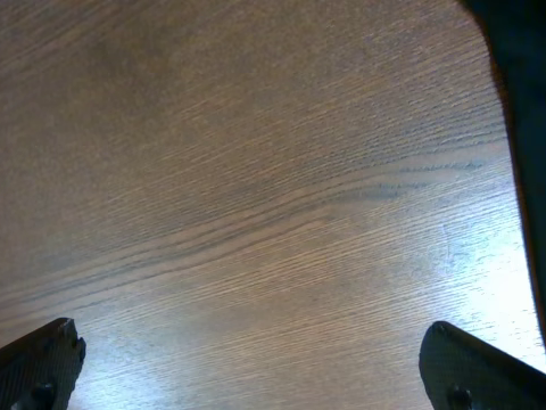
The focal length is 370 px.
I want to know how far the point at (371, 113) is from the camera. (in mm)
The depth is 232 millimetres.

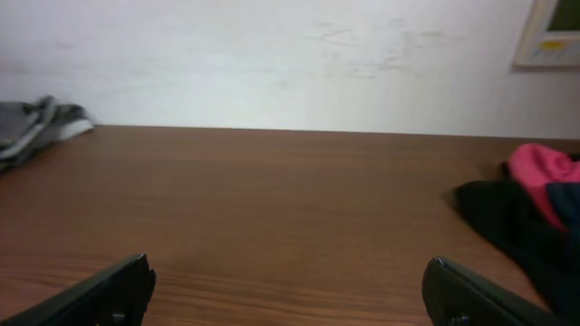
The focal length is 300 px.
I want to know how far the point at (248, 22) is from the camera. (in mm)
The depth is 537 millimetres.

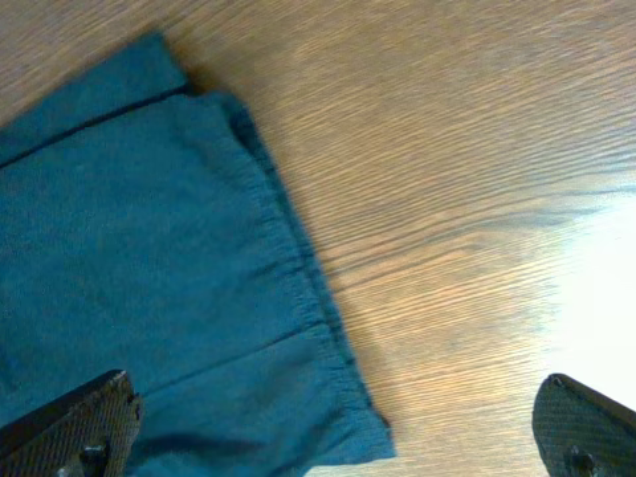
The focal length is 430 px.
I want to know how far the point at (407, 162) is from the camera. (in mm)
The depth is 238 millimetres.

